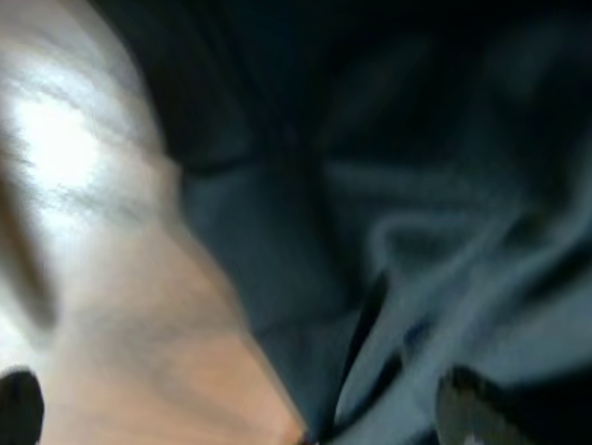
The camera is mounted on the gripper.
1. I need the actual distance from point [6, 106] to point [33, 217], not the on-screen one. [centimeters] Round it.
~2 centimeters.
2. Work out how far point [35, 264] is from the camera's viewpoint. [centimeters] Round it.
~8 centimeters.
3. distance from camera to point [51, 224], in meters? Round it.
~0.08 meters.
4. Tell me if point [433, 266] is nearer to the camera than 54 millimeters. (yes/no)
No.
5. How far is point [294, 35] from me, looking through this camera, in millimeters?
~70 millimeters.
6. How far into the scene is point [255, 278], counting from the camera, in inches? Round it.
~4 inches.
